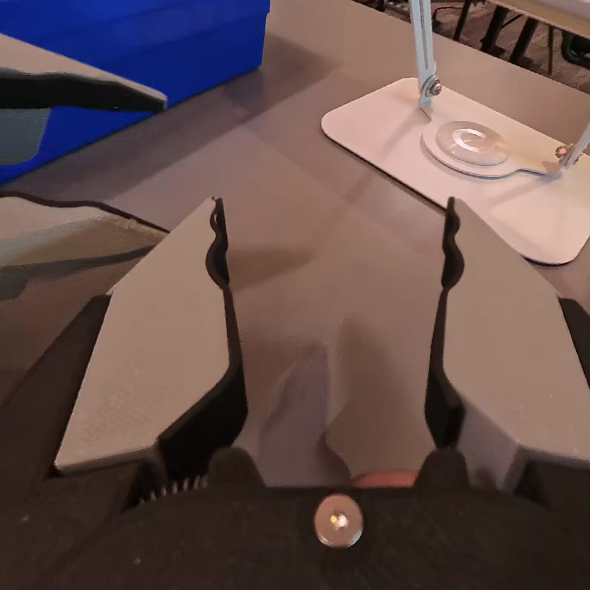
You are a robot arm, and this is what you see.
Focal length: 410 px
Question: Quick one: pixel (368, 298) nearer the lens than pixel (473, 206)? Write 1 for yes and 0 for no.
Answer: 1

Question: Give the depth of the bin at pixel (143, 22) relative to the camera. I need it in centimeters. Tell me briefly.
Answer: Depth: 26.7 cm.

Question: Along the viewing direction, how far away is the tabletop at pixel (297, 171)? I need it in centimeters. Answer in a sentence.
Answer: The camera is 29.9 cm from the tabletop at pixel (297, 171).

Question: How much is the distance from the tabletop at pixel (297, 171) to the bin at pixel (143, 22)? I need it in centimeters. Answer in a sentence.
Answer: That's roughly 14.3 cm.

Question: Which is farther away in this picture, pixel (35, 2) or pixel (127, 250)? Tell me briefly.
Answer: Pixel (35, 2), I'd say.

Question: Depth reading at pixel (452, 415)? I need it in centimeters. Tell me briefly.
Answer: Looks like 7.1 cm.

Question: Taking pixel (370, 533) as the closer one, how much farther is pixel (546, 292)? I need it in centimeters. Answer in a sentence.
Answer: I'd say 3.3 cm.

